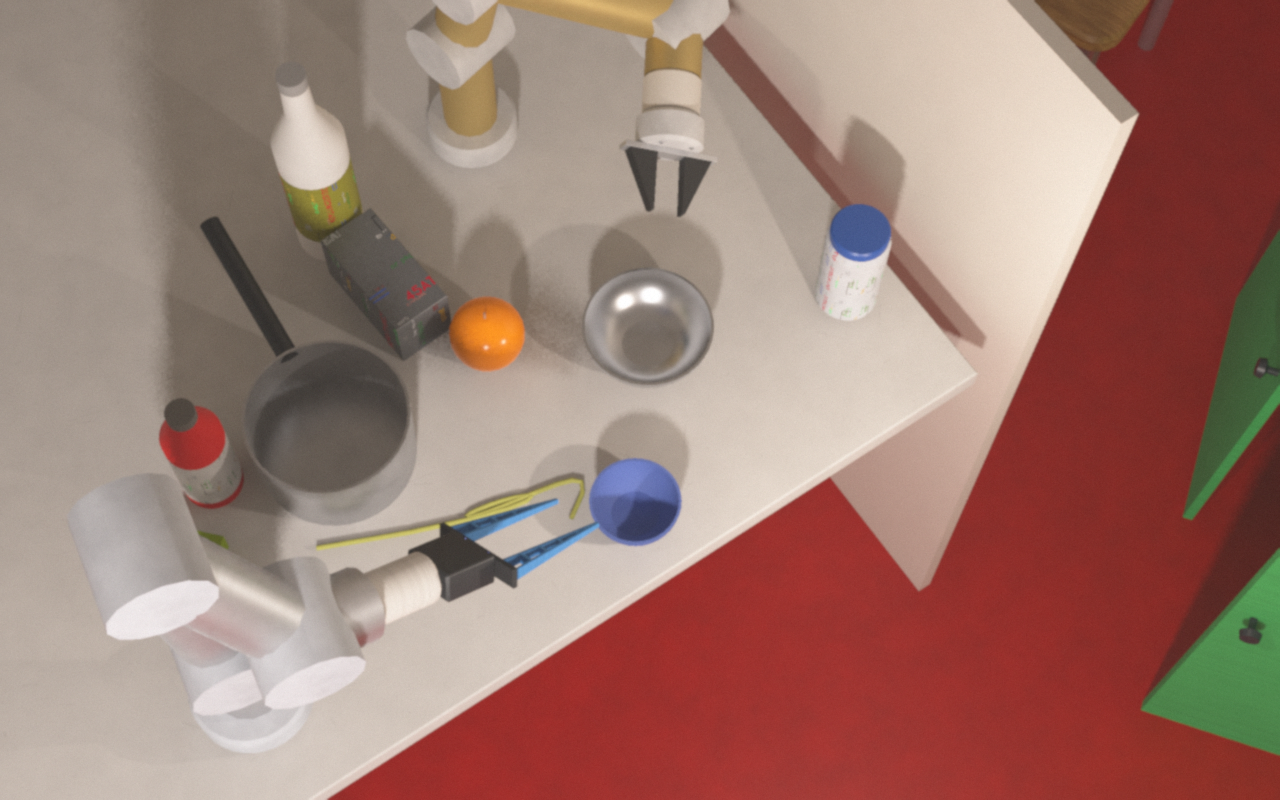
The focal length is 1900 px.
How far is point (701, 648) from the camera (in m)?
2.705
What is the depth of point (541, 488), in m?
1.977
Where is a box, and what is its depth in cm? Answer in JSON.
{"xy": [387, 284], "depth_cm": 200.0}
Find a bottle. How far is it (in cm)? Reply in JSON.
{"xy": [312, 162], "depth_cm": 192.0}
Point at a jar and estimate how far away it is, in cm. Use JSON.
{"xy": [853, 262], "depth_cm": 195.6}
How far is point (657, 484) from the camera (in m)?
1.969
